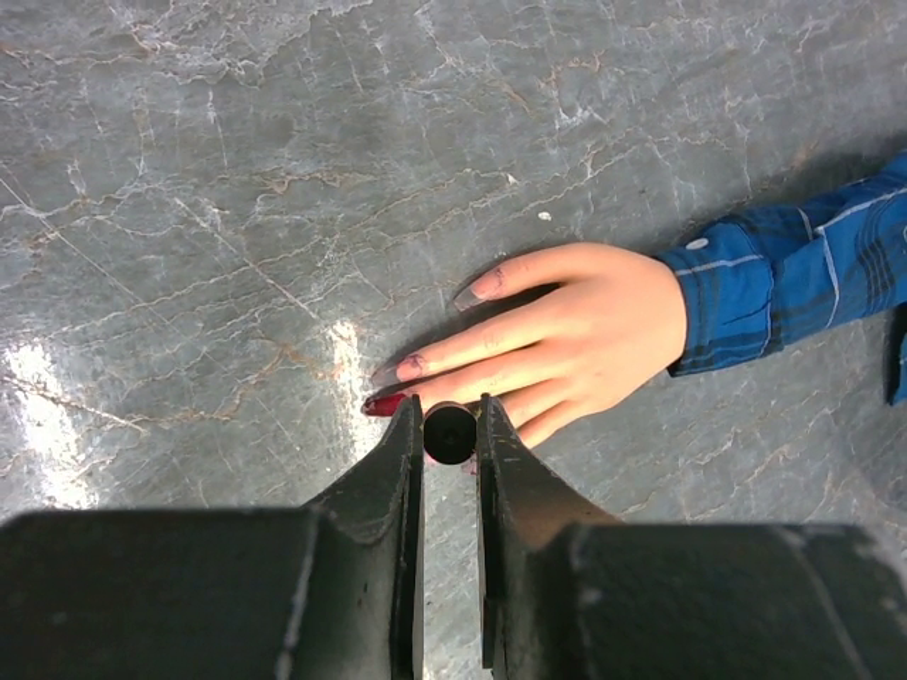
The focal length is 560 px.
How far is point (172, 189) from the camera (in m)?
0.21
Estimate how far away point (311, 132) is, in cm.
23.5
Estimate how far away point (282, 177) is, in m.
0.23
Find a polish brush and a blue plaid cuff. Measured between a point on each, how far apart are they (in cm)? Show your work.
Polish brush: pixel (451, 434), depth ≈ 15.6 cm
Blue plaid cuff: pixel (730, 295), depth ≈ 29.3 cm
Offset in the image plane ≈ 15.4 cm
Depth offset = 29.3 - 15.6 = 13.7 cm
Straight-line distance = √(offset in the image plane² + depth offset²) = √(15.4² + 13.7²) = 20.6 cm
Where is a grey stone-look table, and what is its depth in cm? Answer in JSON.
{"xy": [211, 170], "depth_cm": 21.8}
